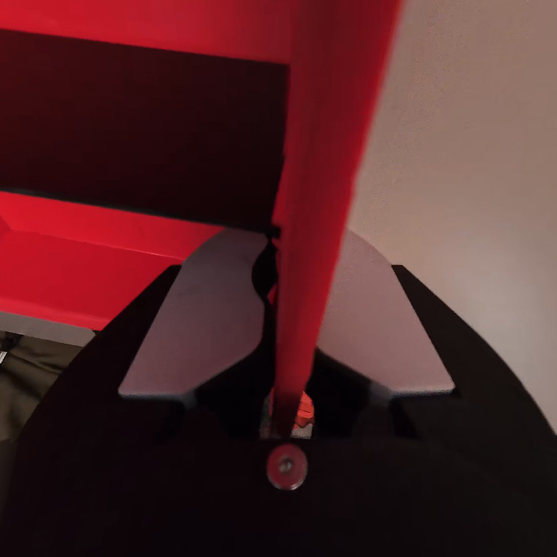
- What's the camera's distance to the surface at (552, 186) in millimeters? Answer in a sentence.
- The distance between the lens and the surface at (552, 186) is 129 mm.
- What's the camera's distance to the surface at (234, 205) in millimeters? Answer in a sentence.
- The distance between the lens and the surface at (234, 205) is 91 mm.
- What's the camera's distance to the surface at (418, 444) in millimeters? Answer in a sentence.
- The distance between the lens and the surface at (418, 444) is 56 mm.
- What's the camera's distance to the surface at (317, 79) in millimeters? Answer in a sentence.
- The distance between the lens and the surface at (317, 79) is 107 mm.
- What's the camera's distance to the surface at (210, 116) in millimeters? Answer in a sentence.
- The distance between the lens and the surface at (210, 116) is 100 mm.
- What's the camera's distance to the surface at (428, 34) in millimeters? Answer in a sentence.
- The distance between the lens and the surface at (428, 34) is 95 mm.
